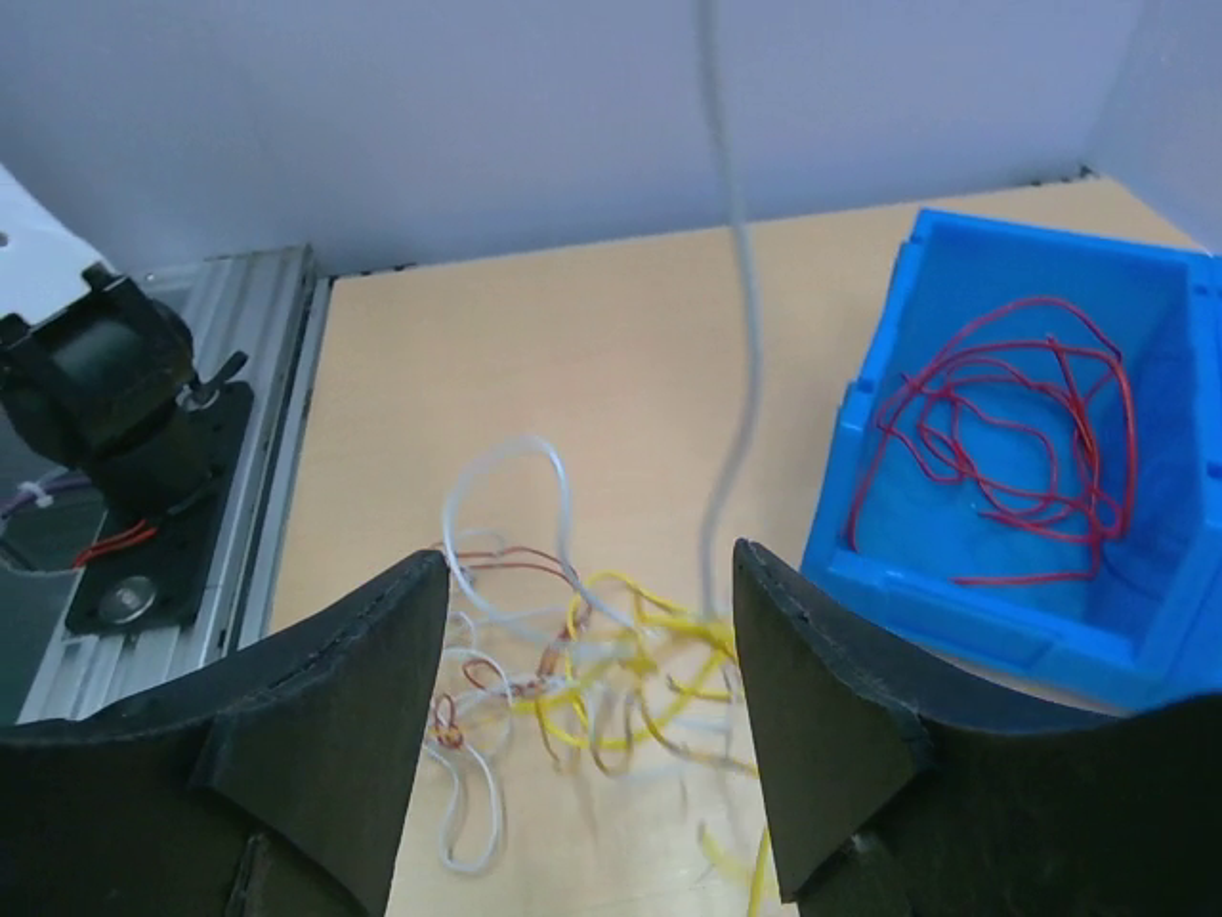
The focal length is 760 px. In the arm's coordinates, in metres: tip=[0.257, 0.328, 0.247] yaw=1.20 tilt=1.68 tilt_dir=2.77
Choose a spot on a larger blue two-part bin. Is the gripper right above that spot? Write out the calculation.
Larger blue two-part bin: at (1127, 639)
Spot straight below the gripper: (619, 907)
Gap right in the image: about 0.215 m
Gap up in the image: about 0.081 m
Image right, in the arm's axes = (cos(yaw), sin(yaw)) = (cos(1.20), sin(1.20)) = (0.362, 0.932)
Image up, in the arm's axes = (-sin(yaw), cos(yaw)) = (-0.932, 0.362)
Move = gap right * image right + gap up * image up = 0.215 * (0.362, 0.932) + 0.081 * (-0.932, 0.362) = (0.002, 0.230) m
New position = tip + move = (0.257, 0.328) + (0.002, 0.230) = (0.259, 0.558) m
Distance to move = sqrt(0.002^2 + 0.230^2) = 0.230 m
Lined up (within 0.02 m)? 0.230 >= 0.02, so no
